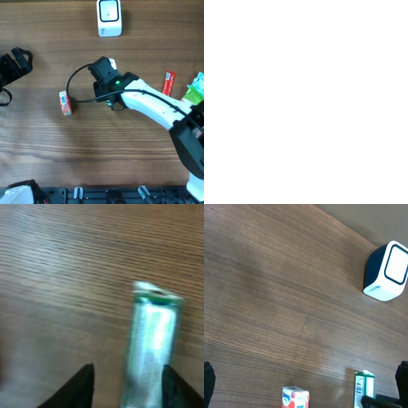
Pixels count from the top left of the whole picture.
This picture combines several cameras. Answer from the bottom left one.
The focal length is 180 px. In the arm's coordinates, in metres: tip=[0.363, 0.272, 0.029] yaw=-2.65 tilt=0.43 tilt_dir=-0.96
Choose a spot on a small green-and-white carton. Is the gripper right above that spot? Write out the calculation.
Small green-and-white carton: pixel (153, 346)
Where the gripper would land: (130, 353)
Gap right in the image ≈ 0.015 m
Gap up in the image ≈ 0.010 m
Image right, in the arm's axes = (cos(yaw), sin(yaw)) = (cos(-2.65), sin(-2.65)) = (-0.882, -0.472)
Image up, in the arm's axes = (-sin(yaw), cos(yaw)) = (0.472, -0.882)
Move = gap right × image right + gap up × image up = 0.015 × (-0.882, -0.472) + 0.010 × (0.472, -0.882) = (-0.009, -0.016) m
Goal = tip + move = (0.363, 0.272) + (-0.009, -0.016) = (0.354, 0.256) m
Length of the move = √((-0.009)² + (-0.016)²) = 0.018 m
Lined up (within 0.02 m)? 0.018 < 0.02, so yes
